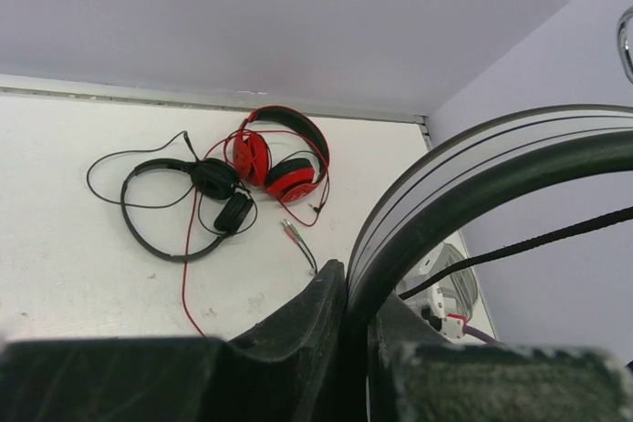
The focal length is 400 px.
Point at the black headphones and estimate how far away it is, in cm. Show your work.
Position in the image: (214, 178)
Endpoints: (131, 234), (235, 172)
Size in the image = √((235 − 131)² + (234 − 172)²) = 121 px
Actual size ≈ 16.9 cm
Depth = focal length × actual size / size in the image = 400 × 16.9 / 121 = 55.9 cm
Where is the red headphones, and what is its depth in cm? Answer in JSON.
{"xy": [290, 180], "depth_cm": 64.7}
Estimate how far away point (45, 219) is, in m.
0.505
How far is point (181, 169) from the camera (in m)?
0.604
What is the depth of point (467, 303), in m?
0.813
